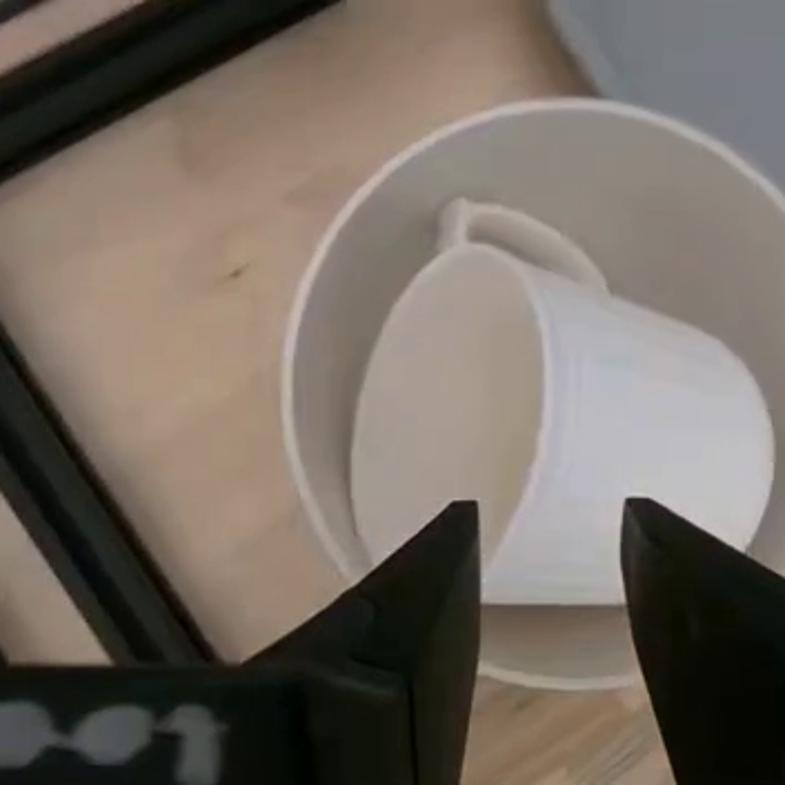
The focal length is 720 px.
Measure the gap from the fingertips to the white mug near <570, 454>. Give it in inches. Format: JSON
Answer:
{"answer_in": 1.8}
